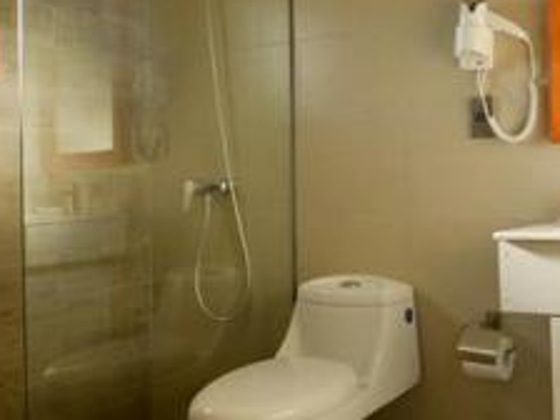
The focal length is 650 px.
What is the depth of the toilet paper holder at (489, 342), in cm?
176.8
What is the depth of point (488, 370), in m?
1.757
